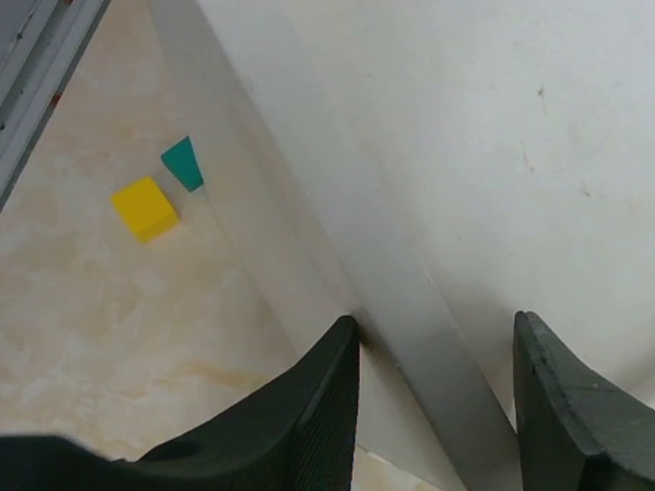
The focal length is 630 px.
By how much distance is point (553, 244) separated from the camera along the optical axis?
15.9 centimetres

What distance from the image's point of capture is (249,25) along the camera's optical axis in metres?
0.127

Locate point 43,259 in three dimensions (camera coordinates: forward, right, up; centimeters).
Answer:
(38.3, -15.5, -0.8)

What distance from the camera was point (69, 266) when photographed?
38.3cm

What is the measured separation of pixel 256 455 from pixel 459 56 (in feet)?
0.414

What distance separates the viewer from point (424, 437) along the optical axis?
0.432 feet

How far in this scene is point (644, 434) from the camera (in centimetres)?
7.4

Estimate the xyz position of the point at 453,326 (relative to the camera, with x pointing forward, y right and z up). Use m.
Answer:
(0.124, 0.025, -0.016)

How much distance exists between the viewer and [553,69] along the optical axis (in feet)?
0.543

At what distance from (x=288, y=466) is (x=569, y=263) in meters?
0.114

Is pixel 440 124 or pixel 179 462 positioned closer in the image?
pixel 179 462

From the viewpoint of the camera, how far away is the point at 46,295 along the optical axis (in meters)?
0.378

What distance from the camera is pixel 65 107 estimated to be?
40.4 cm

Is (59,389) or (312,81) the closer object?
(312,81)

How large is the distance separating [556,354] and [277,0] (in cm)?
8.7

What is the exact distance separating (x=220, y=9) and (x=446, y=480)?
4.22 inches

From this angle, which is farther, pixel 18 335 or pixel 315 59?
pixel 18 335

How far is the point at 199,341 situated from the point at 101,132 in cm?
13.8

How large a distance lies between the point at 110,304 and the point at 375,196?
0.288m

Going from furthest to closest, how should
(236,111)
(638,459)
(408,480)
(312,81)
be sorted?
1. (408,480)
2. (236,111)
3. (312,81)
4. (638,459)

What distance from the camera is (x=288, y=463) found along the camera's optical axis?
0.226 feet

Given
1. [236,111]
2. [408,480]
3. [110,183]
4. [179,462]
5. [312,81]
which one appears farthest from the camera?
[110,183]

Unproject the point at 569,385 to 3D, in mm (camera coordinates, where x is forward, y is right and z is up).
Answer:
(94, 38, -22)
